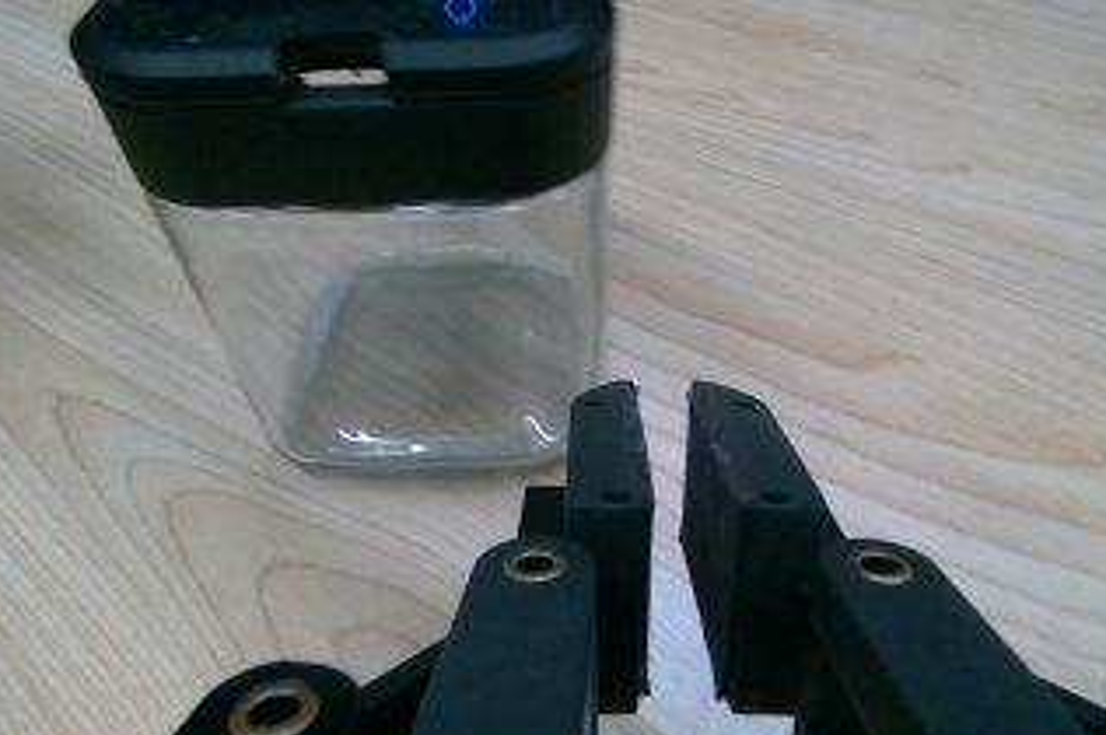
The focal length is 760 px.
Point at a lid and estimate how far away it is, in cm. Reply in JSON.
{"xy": [316, 103], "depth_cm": 9.4}
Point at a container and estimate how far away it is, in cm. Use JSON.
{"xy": [365, 138], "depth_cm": 9.6}
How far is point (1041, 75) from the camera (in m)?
0.283
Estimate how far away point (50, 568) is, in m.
0.144
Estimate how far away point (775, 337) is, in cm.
18.7
